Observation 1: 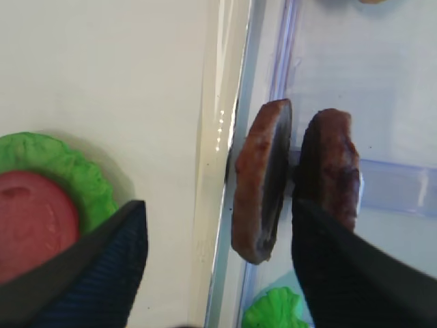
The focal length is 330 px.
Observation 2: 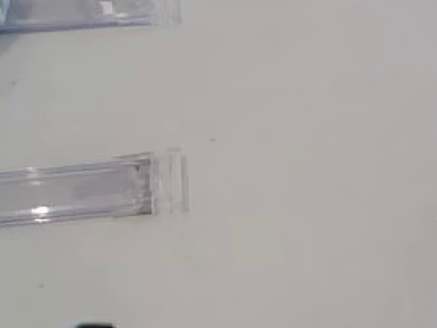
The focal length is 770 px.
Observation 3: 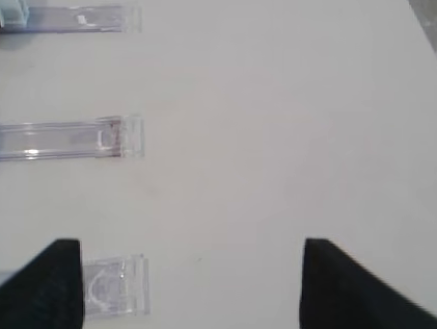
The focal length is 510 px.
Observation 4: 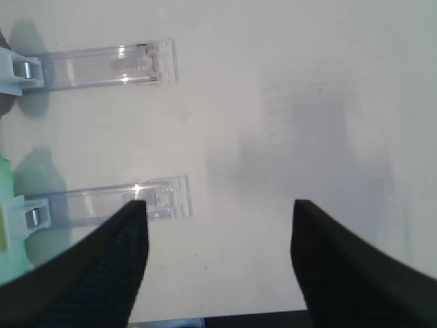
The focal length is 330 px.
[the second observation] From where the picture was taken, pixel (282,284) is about 14.3 inches away.
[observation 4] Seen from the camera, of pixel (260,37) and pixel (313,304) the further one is pixel (260,37).
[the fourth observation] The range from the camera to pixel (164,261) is 12.3 inches.
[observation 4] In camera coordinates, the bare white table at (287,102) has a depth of 12.0 inches.
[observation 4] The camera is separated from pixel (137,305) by 12.4 inches.
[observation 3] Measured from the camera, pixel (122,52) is 18.2 inches away.
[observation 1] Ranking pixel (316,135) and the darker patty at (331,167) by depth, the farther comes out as pixel (316,135).
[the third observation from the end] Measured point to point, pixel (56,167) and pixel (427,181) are 7.8 inches apart.
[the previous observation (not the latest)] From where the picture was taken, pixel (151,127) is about 16.2 inches away.
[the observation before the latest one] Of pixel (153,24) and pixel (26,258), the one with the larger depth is pixel (153,24).
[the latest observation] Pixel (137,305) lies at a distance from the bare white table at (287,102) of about 9.2 inches.
